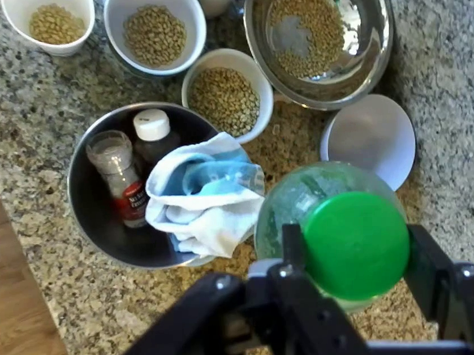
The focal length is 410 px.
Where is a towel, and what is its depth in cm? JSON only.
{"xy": [206, 181], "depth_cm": 50.0}
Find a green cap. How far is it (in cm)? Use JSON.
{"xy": [354, 226], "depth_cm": 15.4}
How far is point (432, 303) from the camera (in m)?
0.136
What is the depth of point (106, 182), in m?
0.507
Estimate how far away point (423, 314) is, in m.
0.143
